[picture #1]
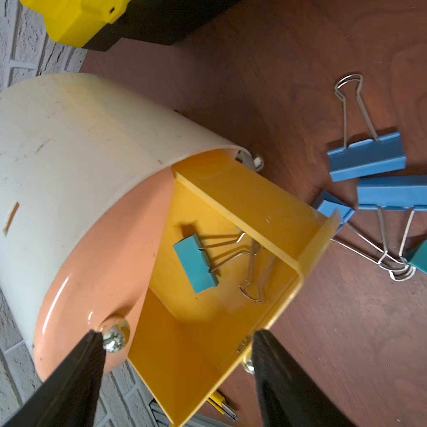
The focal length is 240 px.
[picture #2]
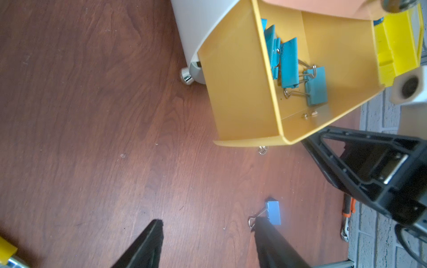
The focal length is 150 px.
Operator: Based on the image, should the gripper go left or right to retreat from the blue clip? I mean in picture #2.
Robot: Left.
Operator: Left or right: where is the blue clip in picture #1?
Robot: Right.
